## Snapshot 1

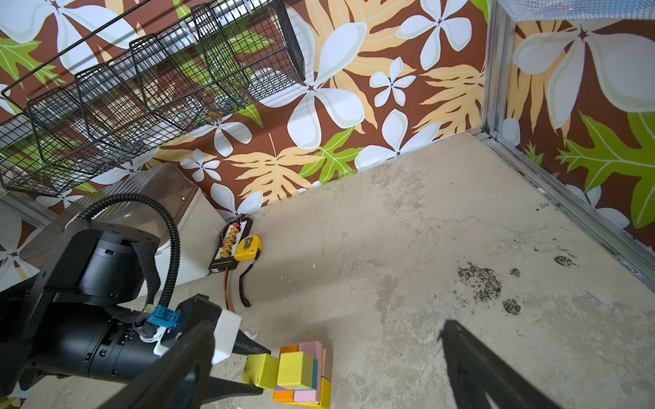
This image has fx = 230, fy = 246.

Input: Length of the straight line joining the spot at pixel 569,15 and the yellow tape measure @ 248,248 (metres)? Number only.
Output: 0.584
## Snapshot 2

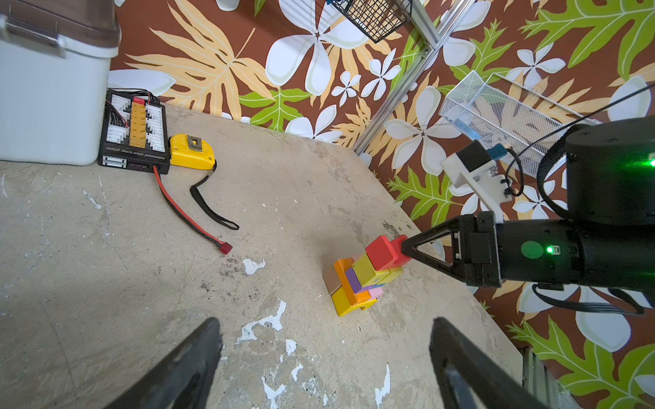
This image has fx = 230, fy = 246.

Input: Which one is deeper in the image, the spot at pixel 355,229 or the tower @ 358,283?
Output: spot at pixel 355,229
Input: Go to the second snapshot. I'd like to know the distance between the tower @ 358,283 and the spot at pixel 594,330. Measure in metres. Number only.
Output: 0.613
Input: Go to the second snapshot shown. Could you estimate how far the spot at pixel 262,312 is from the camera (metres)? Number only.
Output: 0.259
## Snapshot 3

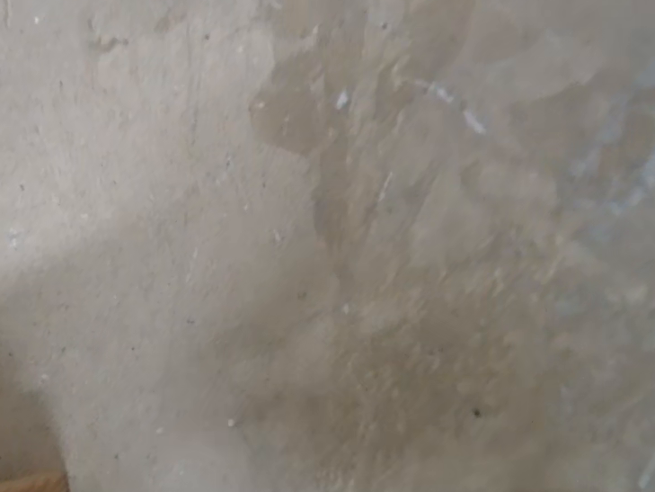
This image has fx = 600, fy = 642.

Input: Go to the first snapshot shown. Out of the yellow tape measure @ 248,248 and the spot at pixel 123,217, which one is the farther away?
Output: yellow tape measure @ 248,248
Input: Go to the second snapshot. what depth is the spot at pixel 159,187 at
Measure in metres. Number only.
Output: 0.289
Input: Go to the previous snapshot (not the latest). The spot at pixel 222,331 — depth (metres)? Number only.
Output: 0.225
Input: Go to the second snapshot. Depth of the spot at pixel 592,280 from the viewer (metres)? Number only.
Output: 0.190
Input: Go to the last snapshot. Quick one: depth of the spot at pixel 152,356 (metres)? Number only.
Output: 0.134
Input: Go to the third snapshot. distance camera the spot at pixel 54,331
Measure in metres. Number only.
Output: 0.142
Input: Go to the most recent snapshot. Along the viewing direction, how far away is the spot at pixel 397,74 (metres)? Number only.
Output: 0.127
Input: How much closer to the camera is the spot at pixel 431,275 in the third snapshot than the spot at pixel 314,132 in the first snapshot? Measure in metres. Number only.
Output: 0.445
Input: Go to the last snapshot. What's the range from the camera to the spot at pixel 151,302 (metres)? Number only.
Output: 0.135
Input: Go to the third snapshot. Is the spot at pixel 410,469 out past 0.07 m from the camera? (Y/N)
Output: Y.
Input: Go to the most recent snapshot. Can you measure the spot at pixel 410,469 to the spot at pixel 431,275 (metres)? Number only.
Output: 0.035
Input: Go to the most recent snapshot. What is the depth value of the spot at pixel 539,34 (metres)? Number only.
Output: 0.121
